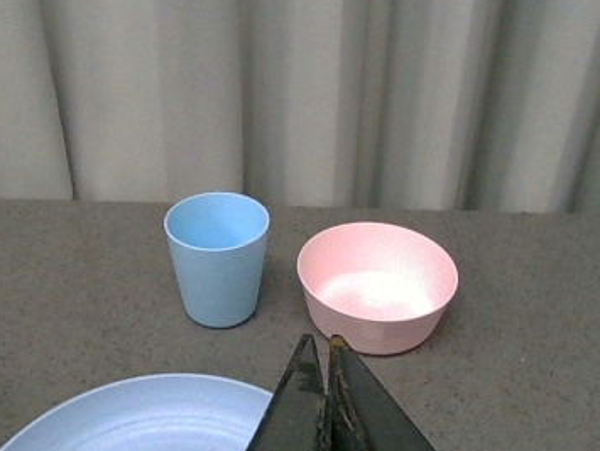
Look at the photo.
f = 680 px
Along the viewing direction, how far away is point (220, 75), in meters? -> about 0.610 meters
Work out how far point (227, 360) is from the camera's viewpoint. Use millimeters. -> about 497 millimeters
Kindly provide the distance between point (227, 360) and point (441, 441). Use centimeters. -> about 15.9 centimeters
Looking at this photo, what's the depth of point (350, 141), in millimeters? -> about 659 millimeters
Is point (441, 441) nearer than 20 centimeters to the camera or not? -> no
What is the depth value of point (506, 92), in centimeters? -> about 65.7 centimeters
